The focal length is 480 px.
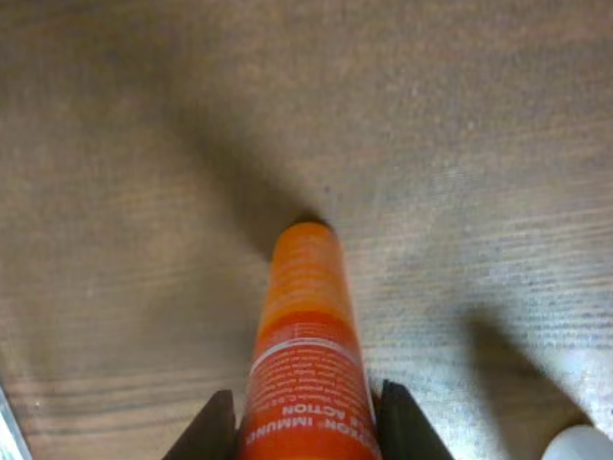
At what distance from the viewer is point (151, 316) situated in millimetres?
197

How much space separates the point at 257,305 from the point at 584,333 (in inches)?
5.43

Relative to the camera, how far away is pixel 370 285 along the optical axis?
0.195m

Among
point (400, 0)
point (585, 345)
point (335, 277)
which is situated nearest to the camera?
point (335, 277)

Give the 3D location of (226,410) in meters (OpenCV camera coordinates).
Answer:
(-0.014, 0.031, 0.082)

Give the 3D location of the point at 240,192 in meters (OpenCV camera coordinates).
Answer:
(-0.025, -0.014, 0.184)

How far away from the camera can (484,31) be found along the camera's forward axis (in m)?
0.172

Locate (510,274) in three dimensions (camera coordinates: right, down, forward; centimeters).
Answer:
(8.2, 1.8, 19.6)

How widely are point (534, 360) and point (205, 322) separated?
141 mm

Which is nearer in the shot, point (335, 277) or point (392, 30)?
point (335, 277)

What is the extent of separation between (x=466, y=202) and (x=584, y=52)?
0.215ft

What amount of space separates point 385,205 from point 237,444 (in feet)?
0.399

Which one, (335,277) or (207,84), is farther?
(207,84)

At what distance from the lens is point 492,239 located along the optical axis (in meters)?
0.192

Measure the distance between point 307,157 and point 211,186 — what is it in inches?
1.51

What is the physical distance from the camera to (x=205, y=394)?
0.207 metres

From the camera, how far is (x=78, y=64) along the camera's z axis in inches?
6.69

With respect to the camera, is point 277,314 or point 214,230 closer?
point 277,314

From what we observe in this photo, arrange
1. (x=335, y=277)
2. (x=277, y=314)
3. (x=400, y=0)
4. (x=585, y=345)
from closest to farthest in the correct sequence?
(x=277, y=314)
(x=335, y=277)
(x=400, y=0)
(x=585, y=345)

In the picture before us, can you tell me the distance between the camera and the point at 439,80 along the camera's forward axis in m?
0.175

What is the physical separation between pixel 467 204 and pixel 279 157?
0.246 feet

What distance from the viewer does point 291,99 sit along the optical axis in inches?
6.91

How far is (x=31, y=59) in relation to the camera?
16.9 centimetres
